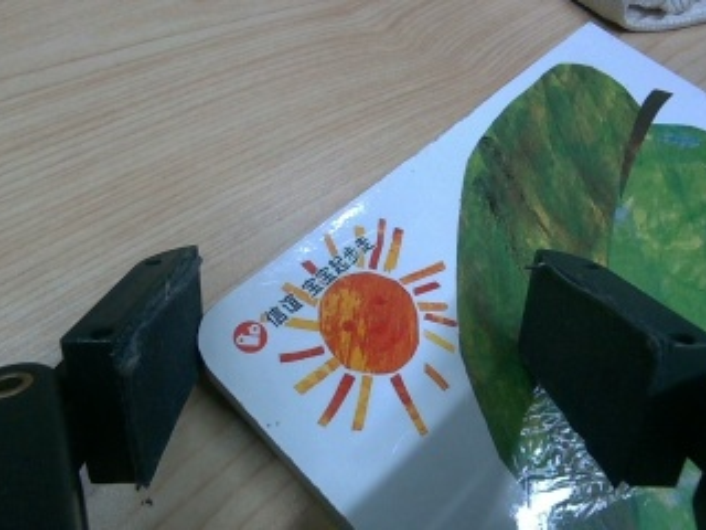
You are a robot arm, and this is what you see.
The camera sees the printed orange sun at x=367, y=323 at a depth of 103 millimetres.
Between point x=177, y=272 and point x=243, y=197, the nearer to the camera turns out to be point x=177, y=272.
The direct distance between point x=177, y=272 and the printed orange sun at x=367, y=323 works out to 42 millimetres.
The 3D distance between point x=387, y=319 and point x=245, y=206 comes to 49 millimetres.
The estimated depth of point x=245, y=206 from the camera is 124 millimetres.
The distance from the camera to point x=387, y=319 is 104 millimetres.
